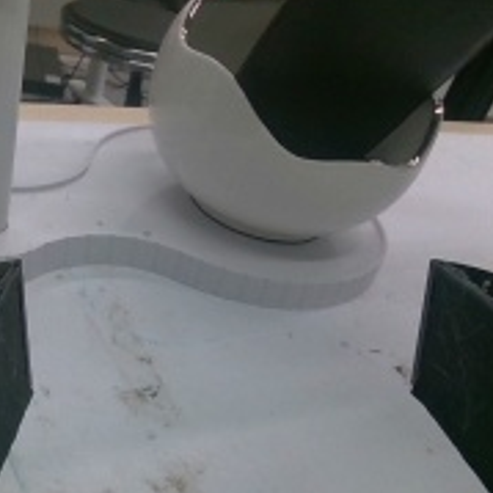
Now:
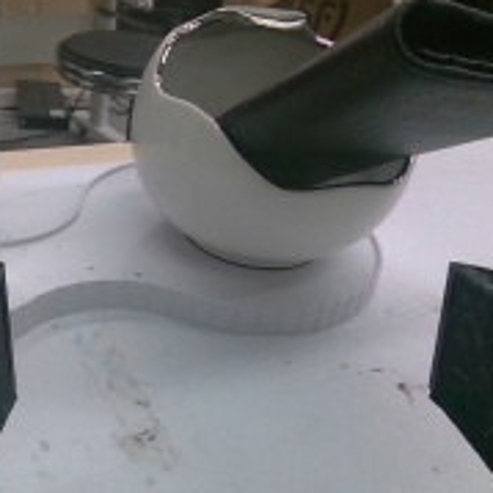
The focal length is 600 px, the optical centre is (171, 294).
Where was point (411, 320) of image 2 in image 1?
[410, 308]
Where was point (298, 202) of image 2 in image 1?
[313, 173]
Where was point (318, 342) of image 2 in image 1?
[319, 319]
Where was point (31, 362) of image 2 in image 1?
[34, 309]
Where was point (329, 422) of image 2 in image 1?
[328, 396]
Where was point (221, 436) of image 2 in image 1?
[222, 399]
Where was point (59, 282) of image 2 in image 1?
[67, 232]
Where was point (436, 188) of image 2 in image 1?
[437, 185]
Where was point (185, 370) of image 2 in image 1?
[189, 332]
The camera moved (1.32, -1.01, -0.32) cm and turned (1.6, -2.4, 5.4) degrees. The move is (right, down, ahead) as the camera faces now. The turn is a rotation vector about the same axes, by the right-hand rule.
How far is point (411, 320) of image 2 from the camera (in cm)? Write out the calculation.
Match in image 1: (410, 308)
Lens distortion: small
Without the rotation = (410, 308) rotated by (-1.6, 2.4, -5.4) degrees = (441, 301)
Shift in x = 441 - 411 = 30 px
Pixels from centre = 441 - 171 = 270 px
Depth = (focal length · move right - pixels from centre · move ahead) / shift = (600 · 1.32 - 270 · (-0.32)) / 30 = (792 - (-86.4)) / 30 = 878.4 / 30 = 29.3 cm
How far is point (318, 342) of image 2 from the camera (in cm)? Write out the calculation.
Match in image 1: (319, 319)
Lens distortion: small
Without the rotation = (319, 319) rotated by (-1.6, 2.4, -5.4) degrees = (349, 321)
Shift in x = 349 - 318 = 31 px
Pixels from centre = 349 - 171 = 178 px
Depth = (focal length · move right - pixels from centre · move ahead) / shift = (600 · 1.32 - 178 · (-0.32)) / 31 = (792 - (-56.96)) / 31 = 848.96 / 31 = 27.4 cm
